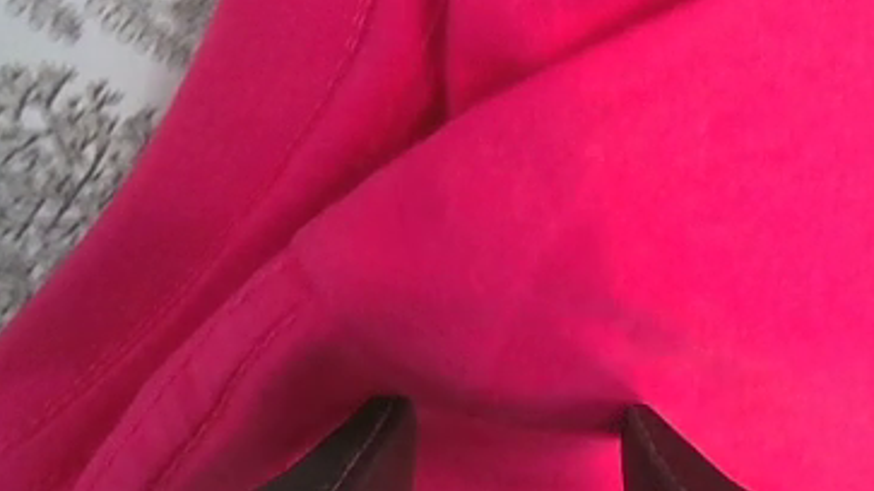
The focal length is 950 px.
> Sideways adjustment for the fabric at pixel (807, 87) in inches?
In the left-right direction, the fabric at pixel (807, 87) is displaced from the claw by 1.6 in to the right.
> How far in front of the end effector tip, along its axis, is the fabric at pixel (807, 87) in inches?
The forward offset of the fabric at pixel (807, 87) from the gripper's fingertips along the gripper's pointing direction is 1.0 in.
